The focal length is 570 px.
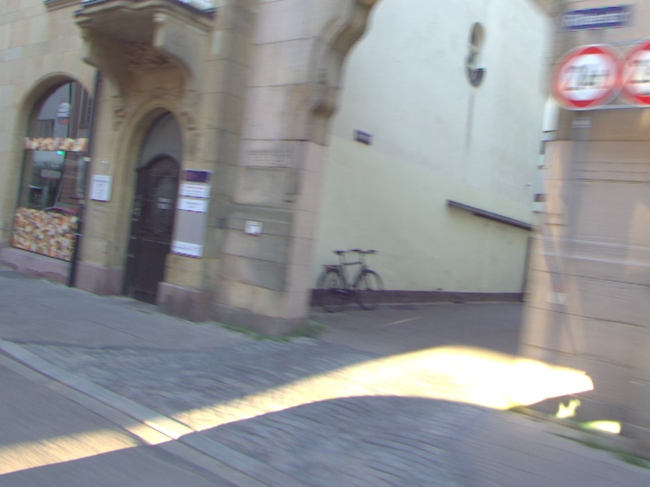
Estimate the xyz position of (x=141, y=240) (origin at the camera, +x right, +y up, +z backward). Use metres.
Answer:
(-2.94, 0.05, -9.86)

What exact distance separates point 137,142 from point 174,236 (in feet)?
6.93

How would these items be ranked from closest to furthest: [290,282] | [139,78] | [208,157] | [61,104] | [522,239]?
[290,282], [208,157], [139,78], [61,104], [522,239]

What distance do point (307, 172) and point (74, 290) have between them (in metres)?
5.05

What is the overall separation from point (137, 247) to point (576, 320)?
23.9 ft

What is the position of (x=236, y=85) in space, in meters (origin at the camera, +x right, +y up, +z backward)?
(-1.23, 2.16, -8.43)

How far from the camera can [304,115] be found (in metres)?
7.73

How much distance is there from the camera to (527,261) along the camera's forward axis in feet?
56.3

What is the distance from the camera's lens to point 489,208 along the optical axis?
48.9 feet

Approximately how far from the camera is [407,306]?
12150 mm

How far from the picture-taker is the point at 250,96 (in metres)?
8.50

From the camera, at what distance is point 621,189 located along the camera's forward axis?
499 centimetres

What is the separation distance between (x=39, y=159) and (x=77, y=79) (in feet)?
9.27

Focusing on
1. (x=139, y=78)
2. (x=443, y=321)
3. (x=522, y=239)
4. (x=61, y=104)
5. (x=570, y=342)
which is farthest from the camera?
(x=522, y=239)

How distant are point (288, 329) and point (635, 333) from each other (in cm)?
443

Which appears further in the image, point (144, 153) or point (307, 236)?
point (144, 153)

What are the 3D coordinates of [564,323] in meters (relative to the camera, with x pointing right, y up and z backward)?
(2.23, -0.73, -5.11)

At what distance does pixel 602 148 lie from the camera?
16.8ft

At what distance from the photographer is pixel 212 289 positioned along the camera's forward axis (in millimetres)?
8429

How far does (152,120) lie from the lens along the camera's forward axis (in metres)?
9.80

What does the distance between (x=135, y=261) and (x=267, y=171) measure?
10.3ft

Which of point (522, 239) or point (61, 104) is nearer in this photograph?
point (61, 104)

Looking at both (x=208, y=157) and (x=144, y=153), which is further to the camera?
(x=144, y=153)
